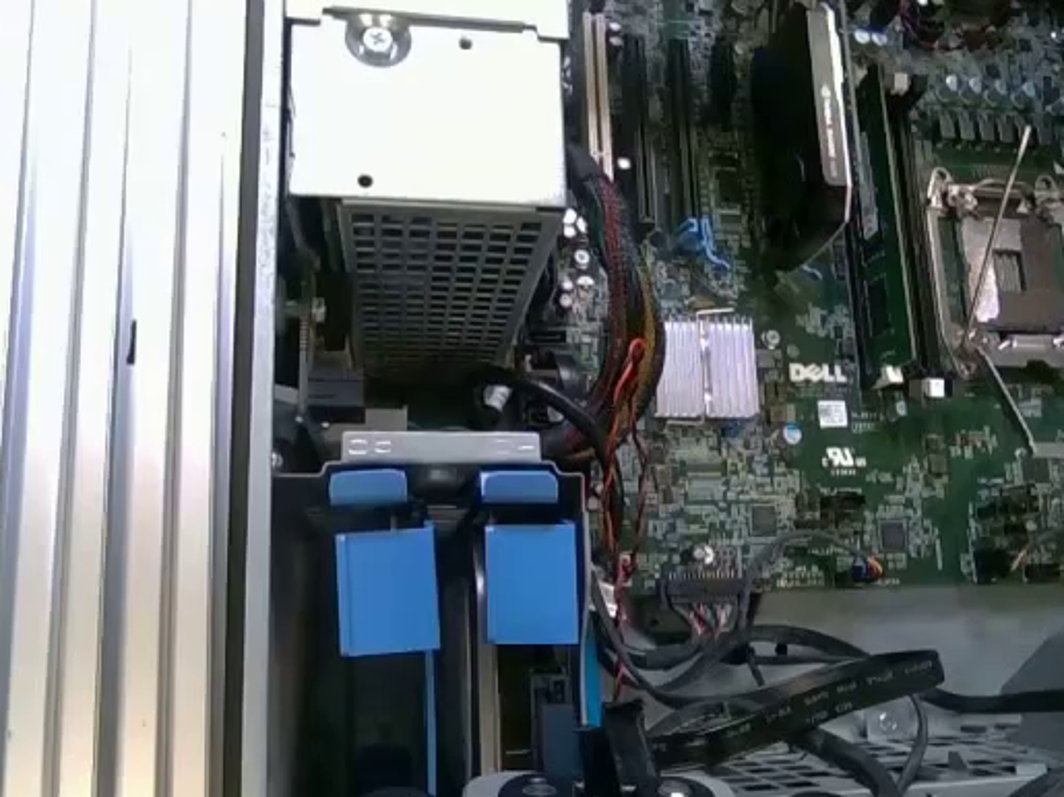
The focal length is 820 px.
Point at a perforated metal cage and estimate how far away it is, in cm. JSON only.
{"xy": [447, 277], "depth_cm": 22.2}
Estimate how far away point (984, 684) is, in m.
0.35
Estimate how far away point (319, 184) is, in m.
0.18
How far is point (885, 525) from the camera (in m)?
0.34
